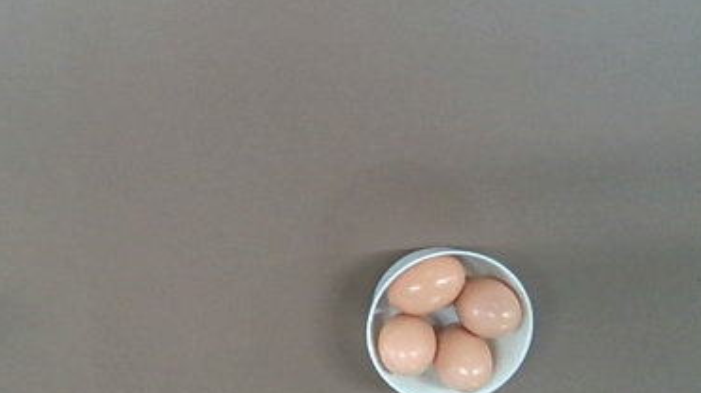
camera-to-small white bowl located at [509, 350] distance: 53 cm
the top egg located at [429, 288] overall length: 6 cm
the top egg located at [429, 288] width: 4 cm
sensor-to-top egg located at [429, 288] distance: 52 cm
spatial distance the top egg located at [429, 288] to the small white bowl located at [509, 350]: 8 cm
